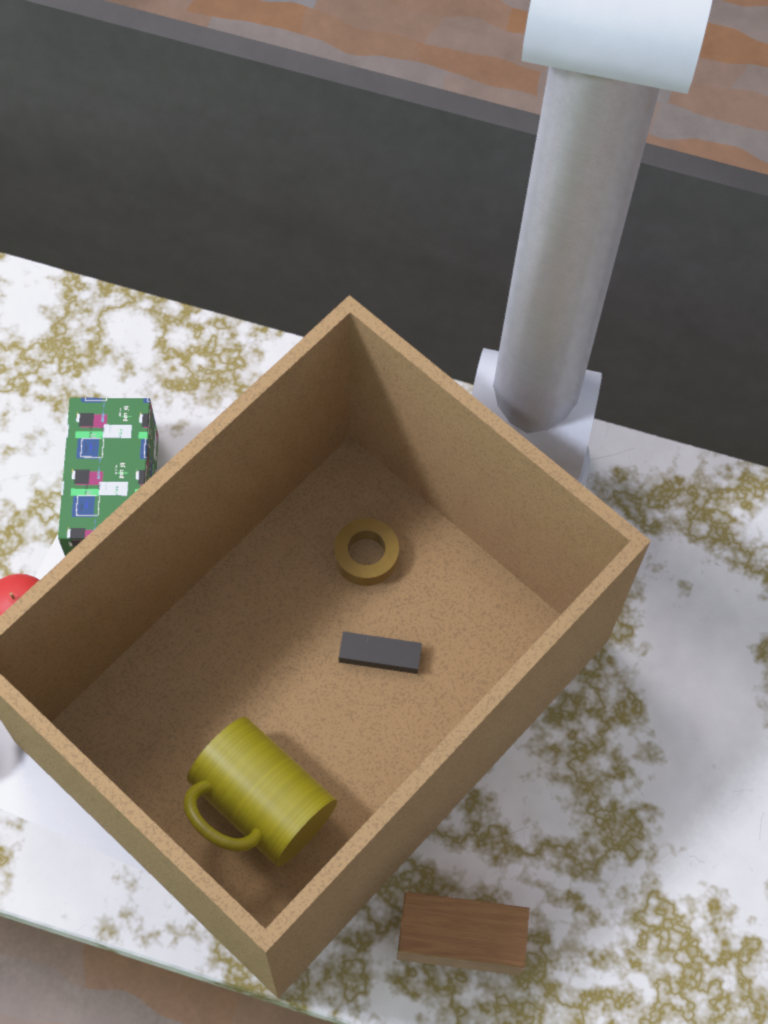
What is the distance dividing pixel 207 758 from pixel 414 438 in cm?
30.9

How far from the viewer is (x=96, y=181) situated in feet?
5.342

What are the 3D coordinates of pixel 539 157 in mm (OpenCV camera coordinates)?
(100, -229, 1095)

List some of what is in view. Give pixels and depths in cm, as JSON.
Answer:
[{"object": "box", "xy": [104, 461], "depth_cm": 141.2}]

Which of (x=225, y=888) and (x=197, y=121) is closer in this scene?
(x=225, y=888)

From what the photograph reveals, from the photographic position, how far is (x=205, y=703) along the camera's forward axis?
140.2 centimetres

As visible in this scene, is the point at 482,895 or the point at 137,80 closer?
the point at 482,895

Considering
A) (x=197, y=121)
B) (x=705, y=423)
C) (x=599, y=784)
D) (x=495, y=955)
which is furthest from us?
(x=705, y=423)

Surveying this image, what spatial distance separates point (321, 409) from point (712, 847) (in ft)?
1.561

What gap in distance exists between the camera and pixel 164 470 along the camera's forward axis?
1.248 meters

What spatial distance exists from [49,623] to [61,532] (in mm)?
152

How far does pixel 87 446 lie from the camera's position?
1.417 meters

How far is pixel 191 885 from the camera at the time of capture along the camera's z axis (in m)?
1.153

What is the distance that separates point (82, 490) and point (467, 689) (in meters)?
0.359

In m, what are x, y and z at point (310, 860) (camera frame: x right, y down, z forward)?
(-0.059, 0.277, 1.352)

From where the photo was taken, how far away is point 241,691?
4.616 ft

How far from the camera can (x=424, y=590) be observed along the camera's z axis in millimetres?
1446

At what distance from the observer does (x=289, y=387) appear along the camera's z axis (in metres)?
1.310
